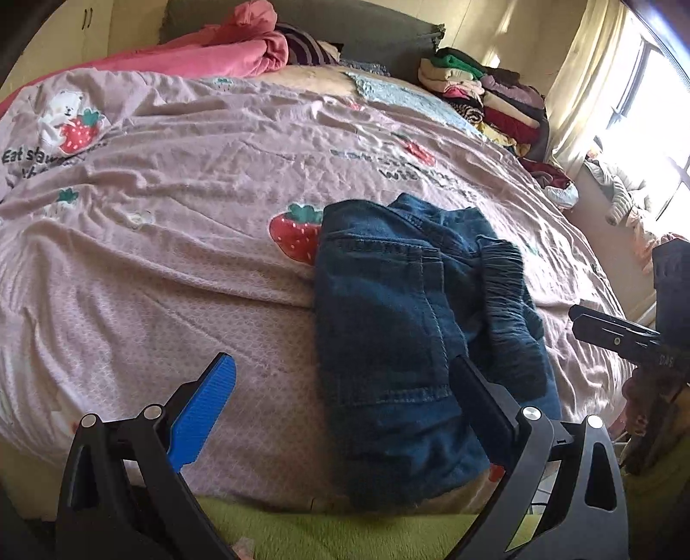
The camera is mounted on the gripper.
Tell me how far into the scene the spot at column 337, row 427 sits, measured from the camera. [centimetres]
12.0 cm
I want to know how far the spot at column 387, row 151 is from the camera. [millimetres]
346 mm
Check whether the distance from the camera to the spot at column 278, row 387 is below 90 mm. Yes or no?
No
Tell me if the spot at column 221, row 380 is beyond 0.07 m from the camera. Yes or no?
Yes
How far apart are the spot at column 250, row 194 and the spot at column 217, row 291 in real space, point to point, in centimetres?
11.0 cm
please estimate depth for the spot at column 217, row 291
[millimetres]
151 mm
